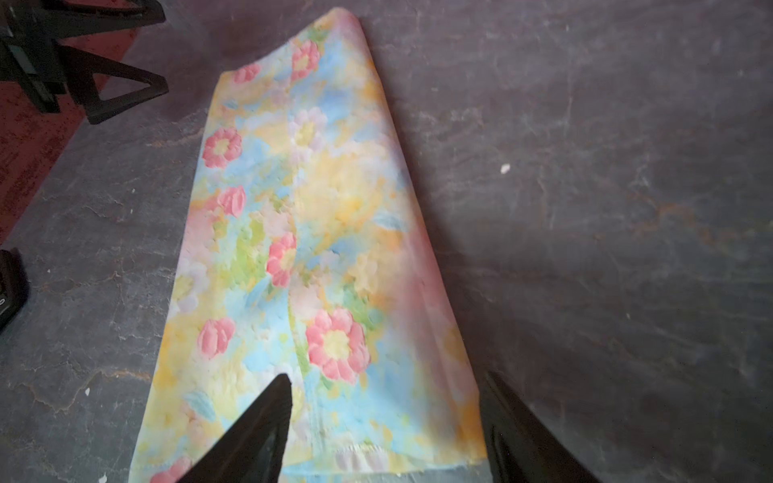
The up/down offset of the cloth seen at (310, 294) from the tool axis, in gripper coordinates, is 2.4cm down.
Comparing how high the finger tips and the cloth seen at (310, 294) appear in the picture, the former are lower.
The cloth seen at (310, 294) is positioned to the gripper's left.
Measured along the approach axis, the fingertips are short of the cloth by 8.1cm.
